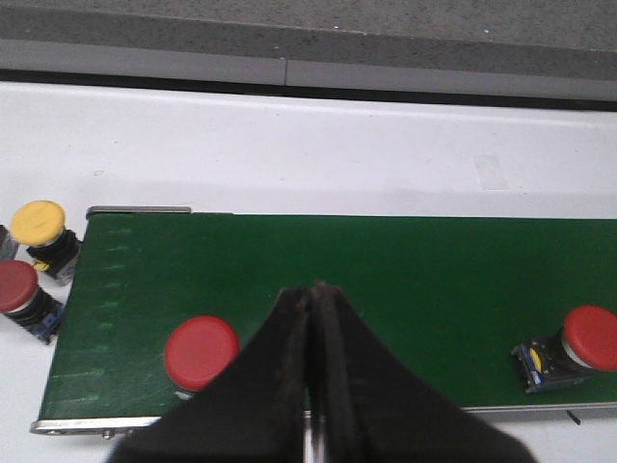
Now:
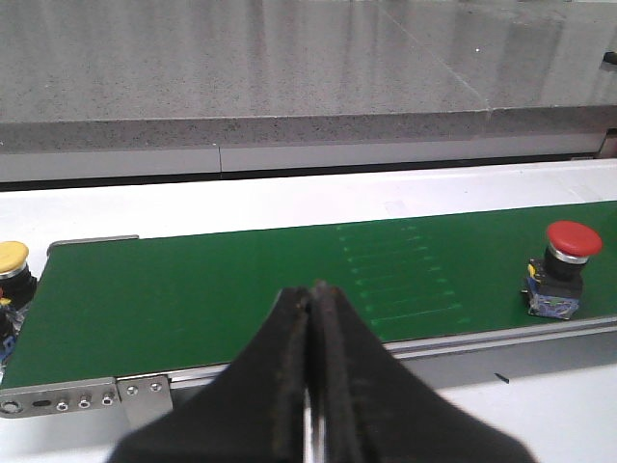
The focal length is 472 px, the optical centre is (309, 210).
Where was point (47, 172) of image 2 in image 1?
[84, 66]
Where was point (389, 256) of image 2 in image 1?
[485, 277]
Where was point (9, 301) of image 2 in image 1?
[47, 266]
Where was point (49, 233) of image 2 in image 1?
[88, 156]
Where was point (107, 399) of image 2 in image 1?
hidden
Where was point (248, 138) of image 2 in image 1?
[325, 55]
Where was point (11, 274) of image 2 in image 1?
[49, 242]
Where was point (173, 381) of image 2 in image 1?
hidden
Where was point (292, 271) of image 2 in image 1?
[368, 285]
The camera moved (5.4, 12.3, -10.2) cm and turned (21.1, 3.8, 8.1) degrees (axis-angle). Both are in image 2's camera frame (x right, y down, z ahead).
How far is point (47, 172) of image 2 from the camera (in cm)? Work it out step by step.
In image 1: (84, 66)
Lens distortion: small
Corrected for the turn = (84, 66) rotated by (-21.1, -3.8, -8.1) degrees = (46, 277)
Parallax in y = 277 - 172 = 105 px
Pixels from centre = 277 - 210 = 67 px
Depth = (focal length · move down - pixels from centre · move ahead) / parallax = (472 · 12.3 - 67 · (-10.2)) / 105 = (5805.6 - (-683.4)) / 105 = 6489 / 105 = 61.8 cm
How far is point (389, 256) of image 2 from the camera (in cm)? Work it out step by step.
In image 1: (485, 277)
Lens distortion: small
Corrected for the turn = (485, 277) rotated by (-21.1, -3.8, -8.1) degrees = (490, 441)
Parallax in y = 441 - 256 = 185 px
Pixels from centre = 441 - 210 = 231 px
Depth = (focal length · move down - pixels from centre · move ahead) / parallax = (472 · 12.3 - 231 · (-10.2)) / 185 = (5805.6 - (-2356.2)) / 185 = 8161.8 / 185 = 44.1 cm
